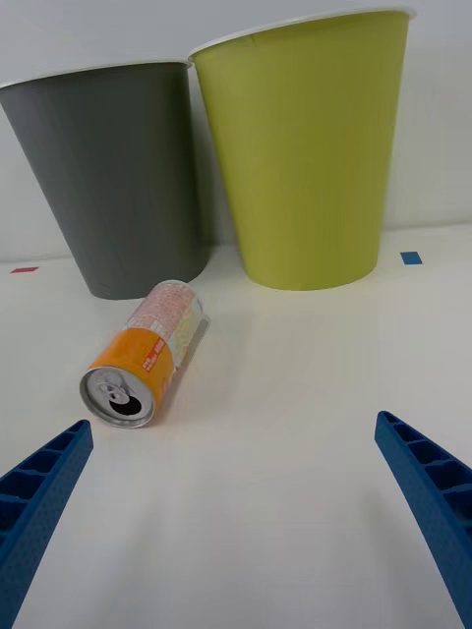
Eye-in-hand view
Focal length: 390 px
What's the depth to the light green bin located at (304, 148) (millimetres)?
The light green bin located at (304, 148) sits about 328 mm away.
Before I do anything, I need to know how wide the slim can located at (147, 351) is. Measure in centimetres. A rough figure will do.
Looks like 5 cm.
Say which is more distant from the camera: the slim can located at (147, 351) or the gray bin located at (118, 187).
The gray bin is deeper.
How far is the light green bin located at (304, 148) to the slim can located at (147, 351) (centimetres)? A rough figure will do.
roughly 22 cm
